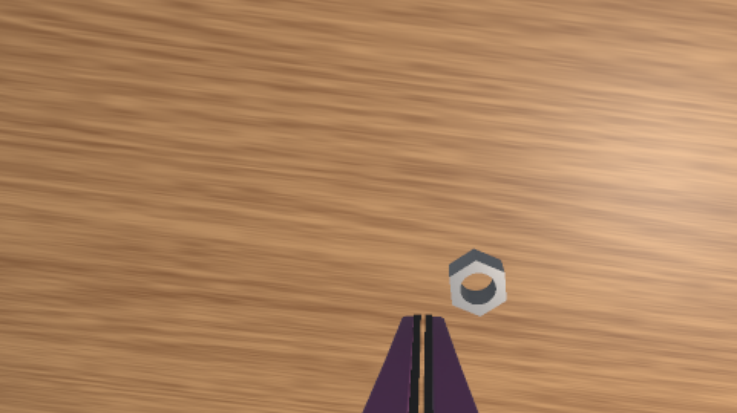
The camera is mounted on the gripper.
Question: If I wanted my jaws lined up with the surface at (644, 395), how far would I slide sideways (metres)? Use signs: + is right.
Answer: 0.117

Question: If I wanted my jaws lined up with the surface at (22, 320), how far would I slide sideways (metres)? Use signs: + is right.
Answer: -0.211

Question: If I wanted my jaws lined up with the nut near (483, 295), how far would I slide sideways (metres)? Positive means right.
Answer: 0.028

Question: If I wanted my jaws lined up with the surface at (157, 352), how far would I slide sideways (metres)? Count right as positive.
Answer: -0.143

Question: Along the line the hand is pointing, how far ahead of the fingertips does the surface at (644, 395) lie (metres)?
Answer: 0.130

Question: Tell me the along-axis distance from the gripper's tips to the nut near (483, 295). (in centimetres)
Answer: 12.3

